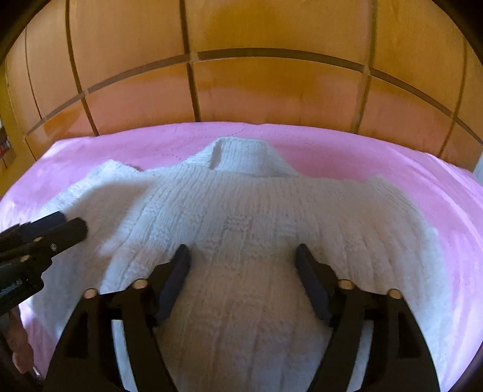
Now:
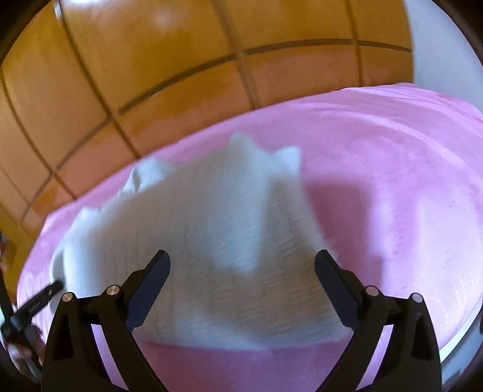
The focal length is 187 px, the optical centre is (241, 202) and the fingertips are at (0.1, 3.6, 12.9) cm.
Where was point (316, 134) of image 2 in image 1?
[424, 206]
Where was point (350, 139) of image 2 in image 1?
[449, 229]
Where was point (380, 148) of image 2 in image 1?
[463, 248]
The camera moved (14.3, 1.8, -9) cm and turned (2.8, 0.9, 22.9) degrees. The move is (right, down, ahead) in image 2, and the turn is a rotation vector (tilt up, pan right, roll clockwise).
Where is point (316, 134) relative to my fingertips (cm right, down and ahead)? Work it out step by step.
Same point in image 1: (424, 206)
Lens distortion: too large to triangulate
Estimated depth ≈ 29.1 cm
Right of the camera ≈ 13.0 cm
Down from the camera ≈ -11.8 cm
From the fingertips = (right, down, depth) − fingertips = (13.0, -11.8, 29.1) − (0.1, 3.6, 12.9) = (12.9, -15.4, 16.2) cm
Would closing now pinch that exact spot? no
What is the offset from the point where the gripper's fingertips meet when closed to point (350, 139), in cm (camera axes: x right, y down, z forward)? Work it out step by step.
Same point in image 1: (449, 229)
Lens distortion: too large to triangulate
Estimated depth ≈ 24.8 cm
Right of the camera ≈ 17.4 cm
Down from the camera ≈ -10.1 cm
From the fingertips = (right, down, depth) − fingertips = (17.4, -10.1, 24.8) − (0.1, 3.6, 12.9) = (17.3, -13.7, 11.9) cm
Would closing now pinch that exact spot? no
